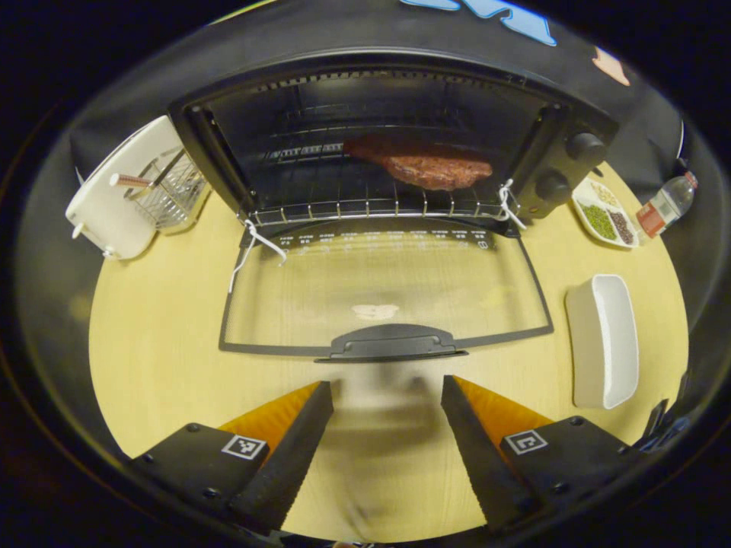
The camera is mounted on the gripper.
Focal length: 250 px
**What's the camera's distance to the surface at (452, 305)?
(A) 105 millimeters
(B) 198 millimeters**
B

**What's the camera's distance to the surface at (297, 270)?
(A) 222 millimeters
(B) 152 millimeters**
A

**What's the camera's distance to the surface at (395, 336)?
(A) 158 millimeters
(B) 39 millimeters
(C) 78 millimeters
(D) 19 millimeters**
A

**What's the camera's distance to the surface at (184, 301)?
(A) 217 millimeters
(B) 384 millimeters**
A

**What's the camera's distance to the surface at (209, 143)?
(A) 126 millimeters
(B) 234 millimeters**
A

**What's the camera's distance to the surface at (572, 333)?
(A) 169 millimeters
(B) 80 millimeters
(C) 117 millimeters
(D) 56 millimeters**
A

